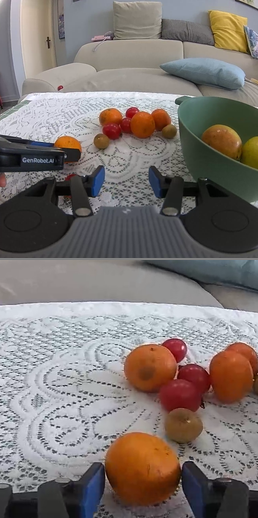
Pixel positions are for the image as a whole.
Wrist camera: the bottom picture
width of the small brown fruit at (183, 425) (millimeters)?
29 mm
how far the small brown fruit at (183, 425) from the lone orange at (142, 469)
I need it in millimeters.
My estimate is 73 mm.
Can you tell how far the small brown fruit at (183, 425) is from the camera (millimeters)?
The depth is 202 mm.
